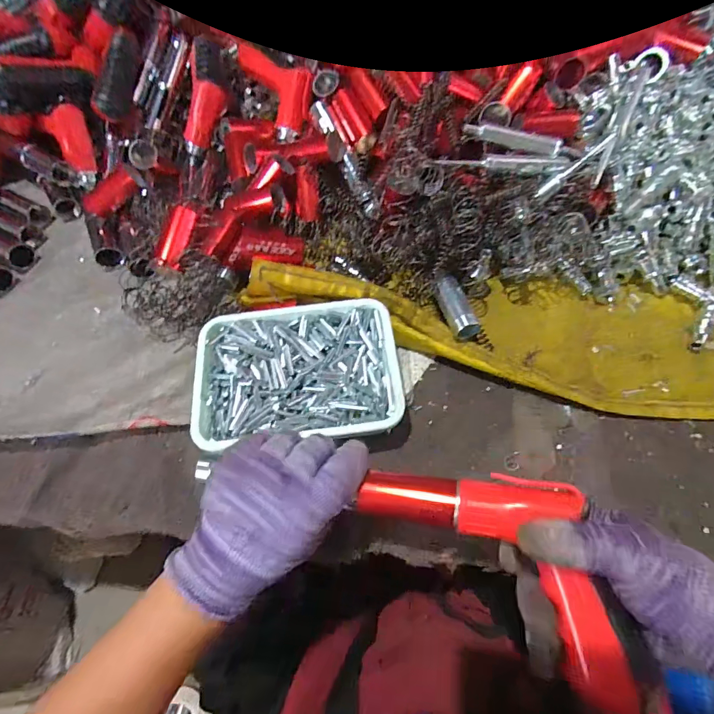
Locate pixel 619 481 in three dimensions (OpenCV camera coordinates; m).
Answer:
(0.217, 0.103, 0.330)

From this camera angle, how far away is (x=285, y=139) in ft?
1.623

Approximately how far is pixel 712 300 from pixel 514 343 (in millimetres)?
195

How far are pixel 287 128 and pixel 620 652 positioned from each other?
1.833 feet

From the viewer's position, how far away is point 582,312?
40.4 centimetres

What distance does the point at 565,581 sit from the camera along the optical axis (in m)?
0.219

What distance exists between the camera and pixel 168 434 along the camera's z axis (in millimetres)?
359

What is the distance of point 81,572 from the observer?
777 mm

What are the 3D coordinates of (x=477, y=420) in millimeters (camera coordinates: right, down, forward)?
(108, 57, 359)

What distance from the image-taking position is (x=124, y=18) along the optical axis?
0.496 meters

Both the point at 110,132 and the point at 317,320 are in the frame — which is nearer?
the point at 317,320

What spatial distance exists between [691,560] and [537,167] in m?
0.357

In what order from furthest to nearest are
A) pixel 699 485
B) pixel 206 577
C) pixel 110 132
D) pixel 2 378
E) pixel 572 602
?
pixel 110 132 → pixel 2 378 → pixel 699 485 → pixel 206 577 → pixel 572 602

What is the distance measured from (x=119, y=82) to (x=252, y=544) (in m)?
0.567

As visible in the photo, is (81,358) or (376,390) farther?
(81,358)

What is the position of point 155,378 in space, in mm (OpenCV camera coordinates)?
(-195, 21, 387)

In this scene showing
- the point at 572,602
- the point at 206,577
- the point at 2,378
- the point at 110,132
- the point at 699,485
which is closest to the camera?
the point at 572,602

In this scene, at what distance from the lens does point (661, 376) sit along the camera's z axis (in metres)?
0.370

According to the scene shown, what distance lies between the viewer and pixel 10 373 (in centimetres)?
39.1

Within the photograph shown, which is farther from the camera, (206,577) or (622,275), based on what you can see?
(622,275)

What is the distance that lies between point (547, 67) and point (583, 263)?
8.47 inches

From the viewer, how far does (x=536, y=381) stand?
35.7cm

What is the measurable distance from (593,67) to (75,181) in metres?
0.608
